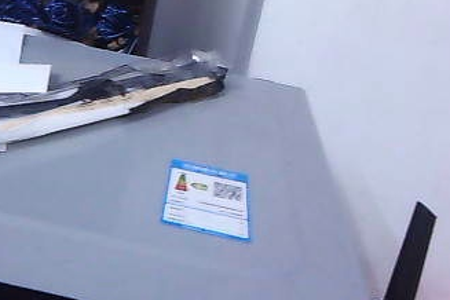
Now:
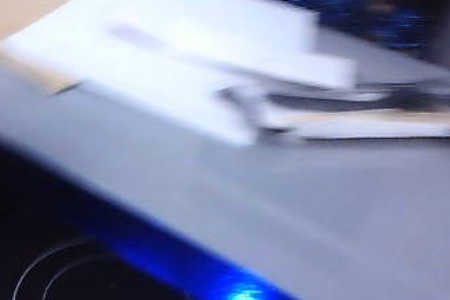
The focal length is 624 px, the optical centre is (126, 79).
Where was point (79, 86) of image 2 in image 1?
out of view
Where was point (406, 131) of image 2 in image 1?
[93, 117]
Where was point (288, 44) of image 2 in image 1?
out of view
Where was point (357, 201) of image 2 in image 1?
[51, 186]
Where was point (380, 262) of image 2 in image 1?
[66, 230]
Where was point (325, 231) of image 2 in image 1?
[23, 217]
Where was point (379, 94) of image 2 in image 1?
[74, 90]
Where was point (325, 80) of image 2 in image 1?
[30, 86]
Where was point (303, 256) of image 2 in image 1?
[3, 243]
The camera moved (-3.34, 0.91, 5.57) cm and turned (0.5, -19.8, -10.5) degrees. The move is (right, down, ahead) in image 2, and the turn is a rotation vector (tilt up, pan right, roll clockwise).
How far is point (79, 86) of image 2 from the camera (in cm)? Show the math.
Same point in image 1: out of view, so can't triangulate
Estimated depth ≈ 30.5 cm
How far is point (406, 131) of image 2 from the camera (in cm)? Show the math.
Same point in image 1: (93, 117)
Lens distortion: small
Corrected for the turn = (93, 117) rotated by (-0.5, 19.8, 10.5) degrees = (305, 138)
Disparity in x = 305 - 406 = -101 px
Pixels from centre = 305 - 126 = 179 px
Depth = (focal length · move right - pixels from centre · move ahead) / disparity = (624 · (-3.34) - 179 · 5.57) / (-101) = (-2084.16 - 997.03) / (-101) = -3081.19 / (-101) = 30.5 cm
